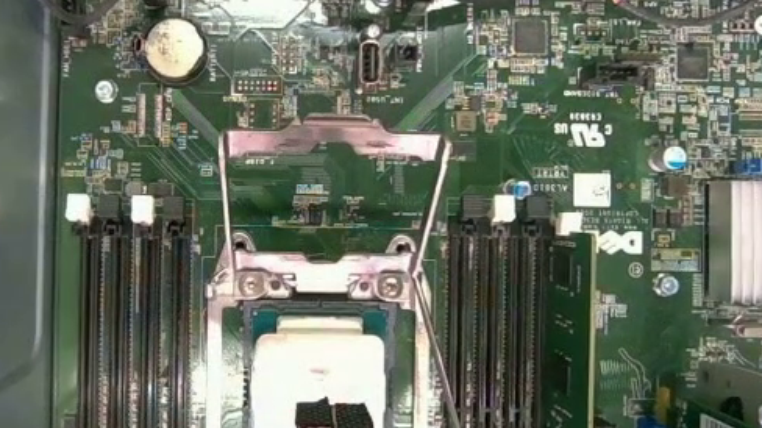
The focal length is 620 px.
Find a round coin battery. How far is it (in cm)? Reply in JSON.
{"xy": [175, 50], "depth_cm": 20.8}
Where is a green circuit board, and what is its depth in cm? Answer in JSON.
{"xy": [267, 21], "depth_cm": 21.5}
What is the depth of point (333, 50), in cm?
21.5
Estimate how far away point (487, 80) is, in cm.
21.6
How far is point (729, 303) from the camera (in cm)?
21.5
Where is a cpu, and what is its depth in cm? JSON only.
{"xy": [302, 375], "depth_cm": 20.5}
